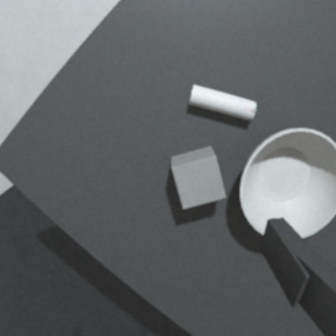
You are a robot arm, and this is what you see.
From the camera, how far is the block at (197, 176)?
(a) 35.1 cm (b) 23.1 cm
a
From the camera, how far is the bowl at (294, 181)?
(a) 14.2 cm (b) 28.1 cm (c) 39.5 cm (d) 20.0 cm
c
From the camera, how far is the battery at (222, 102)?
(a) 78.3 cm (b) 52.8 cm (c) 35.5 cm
c
